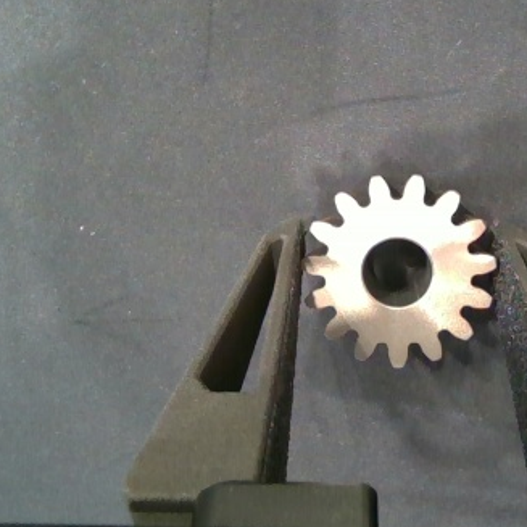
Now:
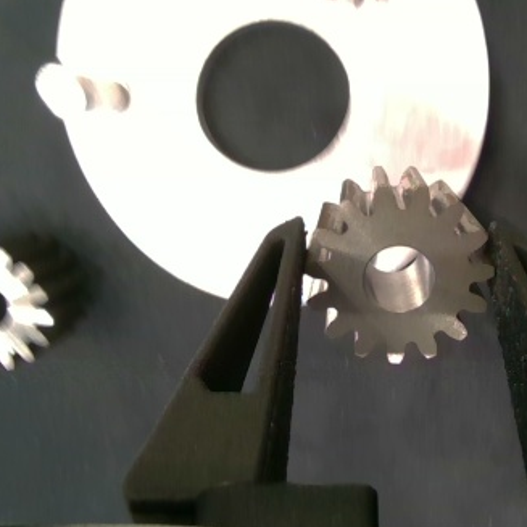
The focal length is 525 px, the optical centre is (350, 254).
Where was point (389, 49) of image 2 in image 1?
out of view
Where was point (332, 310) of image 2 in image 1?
on the gripper
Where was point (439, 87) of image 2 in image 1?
out of view
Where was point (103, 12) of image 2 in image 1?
out of view
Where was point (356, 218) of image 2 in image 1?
moved
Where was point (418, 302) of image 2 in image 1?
moved
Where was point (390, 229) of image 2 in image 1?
moved
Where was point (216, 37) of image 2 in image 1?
out of view
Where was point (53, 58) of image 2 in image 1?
out of view
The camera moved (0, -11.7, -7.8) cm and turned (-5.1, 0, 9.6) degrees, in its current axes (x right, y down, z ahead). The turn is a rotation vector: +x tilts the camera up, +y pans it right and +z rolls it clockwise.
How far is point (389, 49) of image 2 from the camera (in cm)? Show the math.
In image 1: out of view, so can't triangulate
Depth by eye ≈ 16.4 cm
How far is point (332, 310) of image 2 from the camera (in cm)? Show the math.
In image 1: it moves with the camera, so can't triangulate
Depth by eye ≈ 11.8 cm
